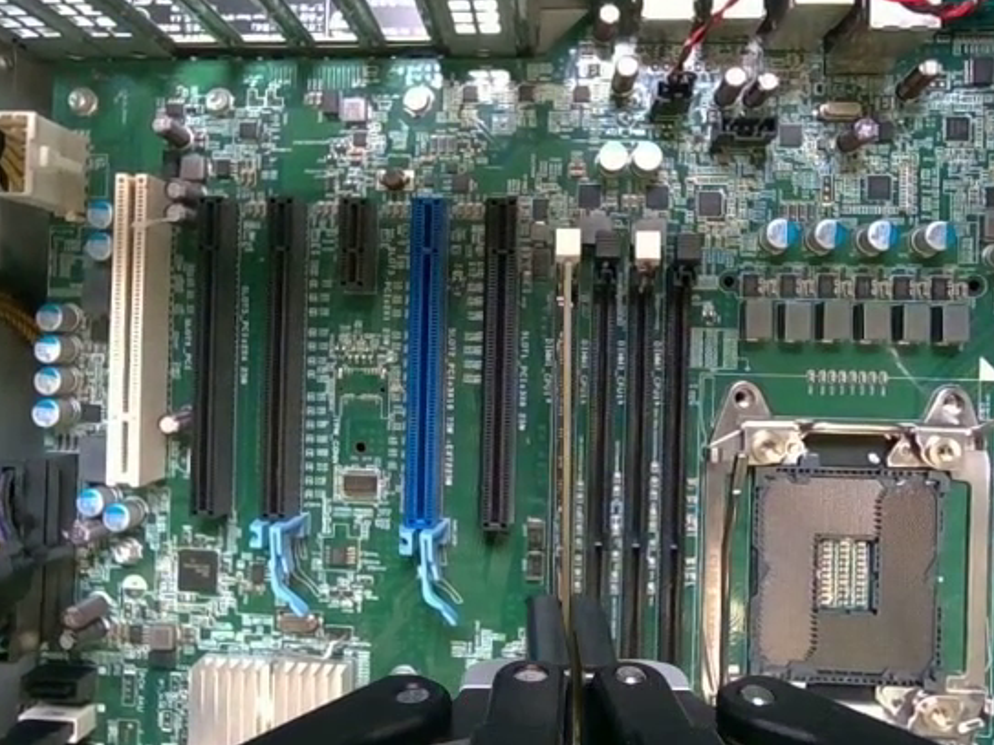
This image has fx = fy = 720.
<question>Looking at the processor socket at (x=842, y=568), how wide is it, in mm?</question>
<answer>49 mm</answer>
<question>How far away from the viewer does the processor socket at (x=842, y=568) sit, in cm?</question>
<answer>19.6 cm</answer>
